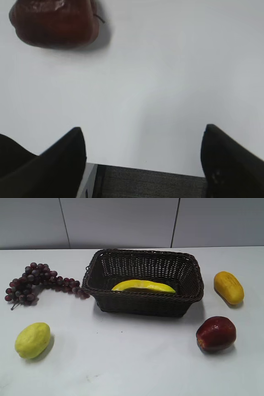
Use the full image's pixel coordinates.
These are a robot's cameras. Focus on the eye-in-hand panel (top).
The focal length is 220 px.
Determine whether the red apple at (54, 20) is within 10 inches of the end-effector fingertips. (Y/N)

Y

